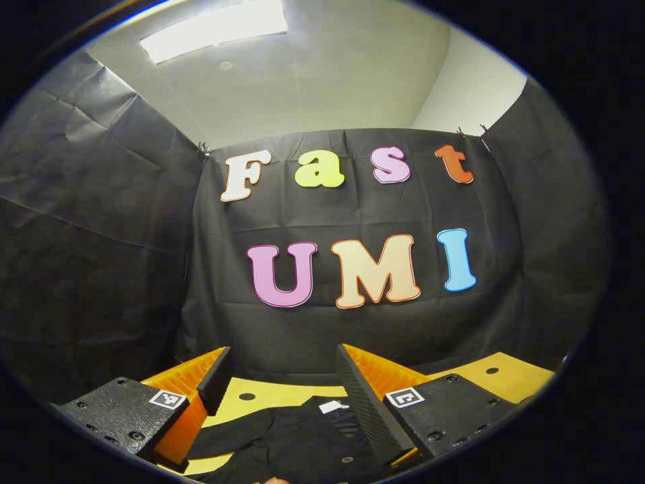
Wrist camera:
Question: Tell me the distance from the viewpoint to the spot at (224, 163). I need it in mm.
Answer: 1045mm

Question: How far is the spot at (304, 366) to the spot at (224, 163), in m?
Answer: 1.233m

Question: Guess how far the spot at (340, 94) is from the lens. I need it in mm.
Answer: 1652mm

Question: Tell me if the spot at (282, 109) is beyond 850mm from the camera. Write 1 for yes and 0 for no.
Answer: 1

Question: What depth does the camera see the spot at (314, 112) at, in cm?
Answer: 191.4cm

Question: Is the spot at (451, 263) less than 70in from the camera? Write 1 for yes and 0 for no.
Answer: 1

